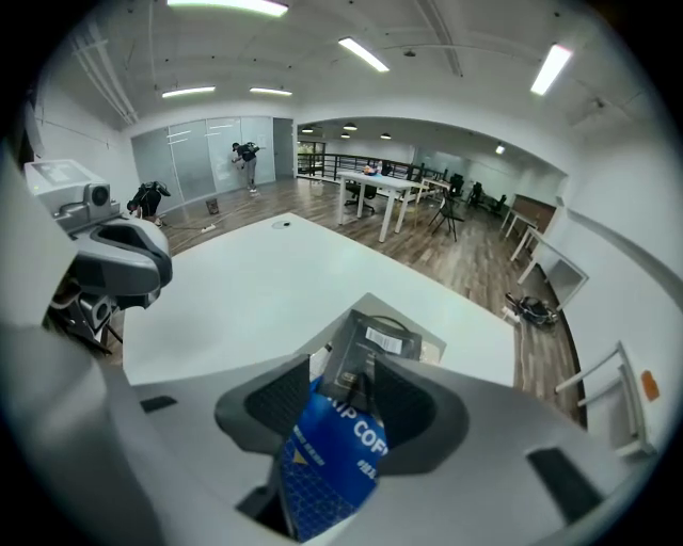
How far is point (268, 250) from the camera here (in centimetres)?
39.3

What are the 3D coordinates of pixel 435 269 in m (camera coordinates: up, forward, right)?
(0.096, 1.698, 1.061)

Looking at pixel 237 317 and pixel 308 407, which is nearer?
pixel 308 407

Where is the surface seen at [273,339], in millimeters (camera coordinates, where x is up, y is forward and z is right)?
(-92, 219, -102)

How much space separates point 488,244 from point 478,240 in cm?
22.2

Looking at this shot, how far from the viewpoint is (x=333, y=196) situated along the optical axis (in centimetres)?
360.7

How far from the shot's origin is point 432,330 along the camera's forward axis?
252 millimetres

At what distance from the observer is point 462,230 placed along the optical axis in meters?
2.851

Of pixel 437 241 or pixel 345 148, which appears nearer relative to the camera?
pixel 437 241

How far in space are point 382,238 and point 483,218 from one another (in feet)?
16.231

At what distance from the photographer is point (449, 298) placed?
12.22 inches

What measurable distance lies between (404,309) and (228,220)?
3120 millimetres

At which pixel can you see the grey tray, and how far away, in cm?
(368,306), 19.3 cm

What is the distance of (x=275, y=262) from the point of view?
0.356 m

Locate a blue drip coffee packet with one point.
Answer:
(332, 453)

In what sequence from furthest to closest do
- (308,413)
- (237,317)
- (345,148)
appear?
1. (345,148)
2. (237,317)
3. (308,413)

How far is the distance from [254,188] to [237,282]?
5.125 meters

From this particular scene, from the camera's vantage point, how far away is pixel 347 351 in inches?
5.79

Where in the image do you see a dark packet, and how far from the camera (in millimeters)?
[374,347], 152 millimeters

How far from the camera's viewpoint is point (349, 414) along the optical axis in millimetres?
104
